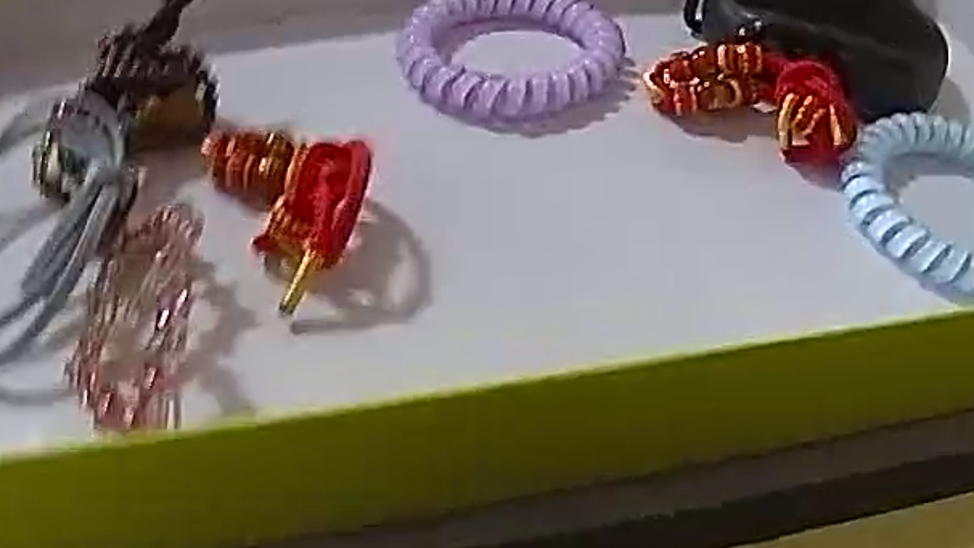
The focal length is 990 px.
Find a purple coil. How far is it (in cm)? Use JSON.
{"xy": [482, 97], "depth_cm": 20.0}
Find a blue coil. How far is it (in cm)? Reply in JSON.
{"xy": [929, 257], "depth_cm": 18.2}
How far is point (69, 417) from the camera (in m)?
0.149
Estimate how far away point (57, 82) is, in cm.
20.7
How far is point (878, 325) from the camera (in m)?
0.133
